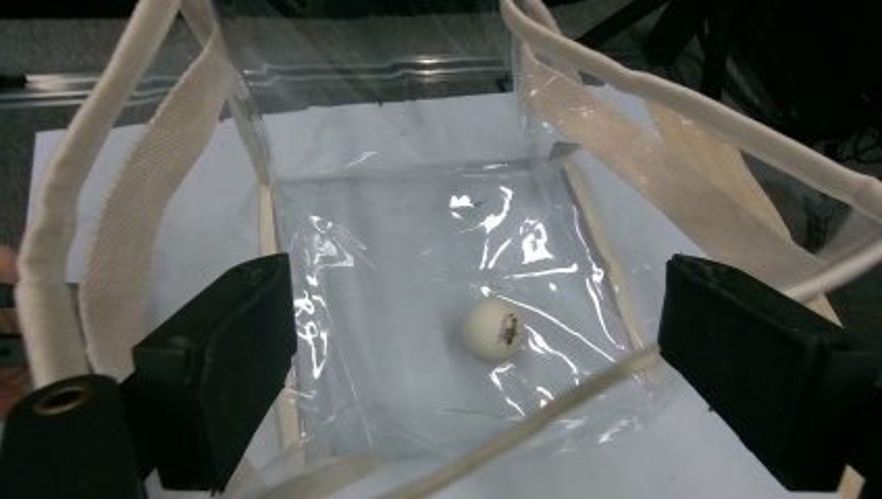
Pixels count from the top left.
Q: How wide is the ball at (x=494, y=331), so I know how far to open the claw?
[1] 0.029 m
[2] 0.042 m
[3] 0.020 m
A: [2]
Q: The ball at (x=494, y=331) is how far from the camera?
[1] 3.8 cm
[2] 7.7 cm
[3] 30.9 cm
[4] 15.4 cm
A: [3]
